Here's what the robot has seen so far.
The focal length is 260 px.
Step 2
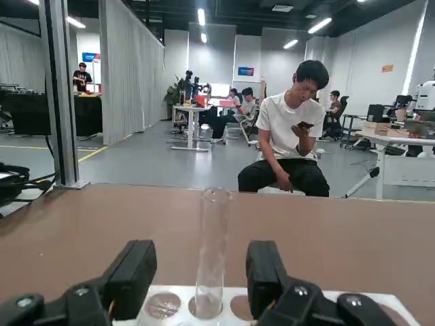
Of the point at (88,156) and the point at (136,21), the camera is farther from the point at (136,21).
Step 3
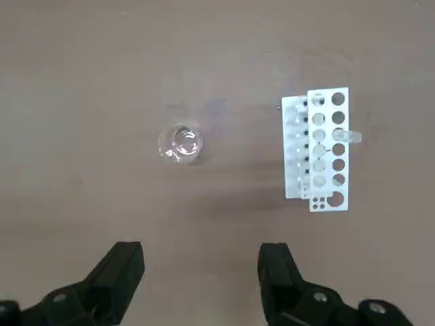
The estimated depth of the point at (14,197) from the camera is 0.61 metres.
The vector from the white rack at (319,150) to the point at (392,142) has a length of 0.21 metres.
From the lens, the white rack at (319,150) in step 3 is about 0.46 metres away.
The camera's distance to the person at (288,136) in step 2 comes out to 1.65 metres.
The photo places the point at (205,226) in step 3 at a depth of 0.60 metres.
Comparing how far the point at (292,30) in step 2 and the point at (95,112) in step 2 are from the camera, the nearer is the point at (95,112) in step 2.
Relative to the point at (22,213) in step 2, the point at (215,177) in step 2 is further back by 2.75 metres.
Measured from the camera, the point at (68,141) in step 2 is 0.60 metres away.
